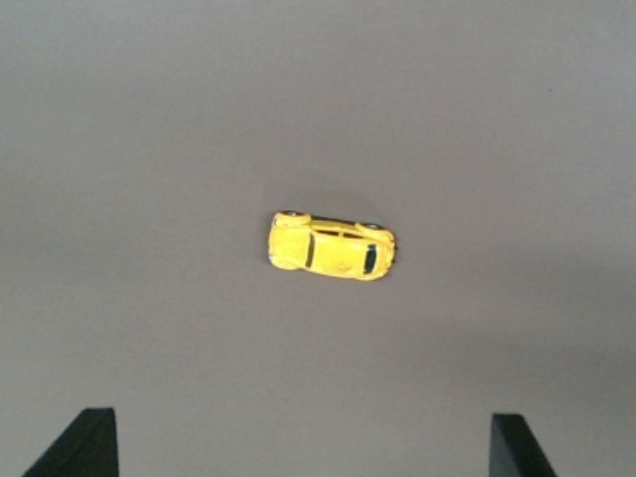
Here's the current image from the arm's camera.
- Along the tool's pointing axis, how far past the tip is the yellow beetle car at (337, 249), in cm? Return JSON.
- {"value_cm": 35.7}
- Left/right offset of the yellow beetle car at (337, 249) with respect to the end effector, in cm? Return JSON. Count right as positive.
- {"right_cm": 0.3}
